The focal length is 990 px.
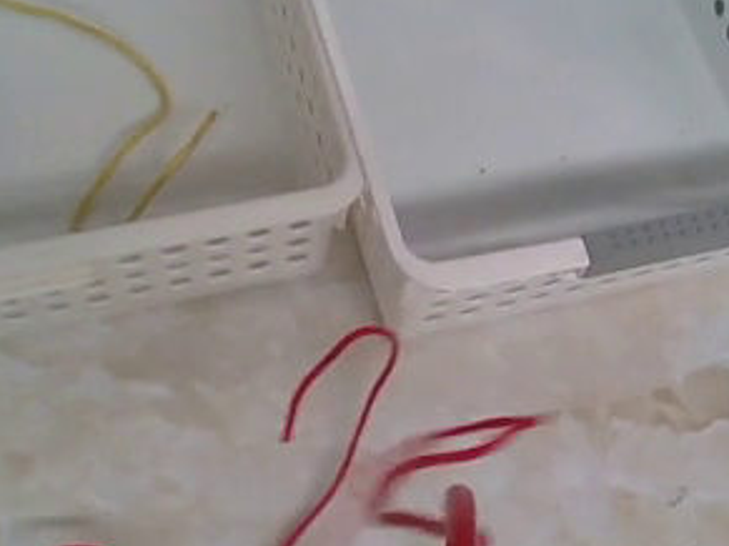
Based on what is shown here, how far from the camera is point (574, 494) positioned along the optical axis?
0.375 metres

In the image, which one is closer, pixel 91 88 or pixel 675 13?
pixel 91 88

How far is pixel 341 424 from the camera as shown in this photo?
380 millimetres

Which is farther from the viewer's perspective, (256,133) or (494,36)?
(494,36)

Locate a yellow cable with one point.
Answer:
[18,6]

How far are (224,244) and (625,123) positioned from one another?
0.659 feet

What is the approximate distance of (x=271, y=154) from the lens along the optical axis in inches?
16.70

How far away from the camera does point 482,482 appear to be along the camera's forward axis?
37.5cm

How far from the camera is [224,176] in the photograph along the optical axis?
0.418m

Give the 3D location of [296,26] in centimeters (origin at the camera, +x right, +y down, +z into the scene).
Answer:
(-2.5, -9.2, 38.1)

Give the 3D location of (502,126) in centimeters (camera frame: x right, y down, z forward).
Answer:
(6.2, -6.5, 44.1)

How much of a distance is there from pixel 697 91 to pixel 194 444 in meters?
0.280

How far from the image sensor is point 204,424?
37.6 cm

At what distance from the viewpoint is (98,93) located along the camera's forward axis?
16.86 inches

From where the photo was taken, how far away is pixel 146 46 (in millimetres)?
441

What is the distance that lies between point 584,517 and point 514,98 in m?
0.189

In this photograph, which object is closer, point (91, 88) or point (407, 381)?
point (407, 381)

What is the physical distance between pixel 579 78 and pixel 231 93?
0.517 ft
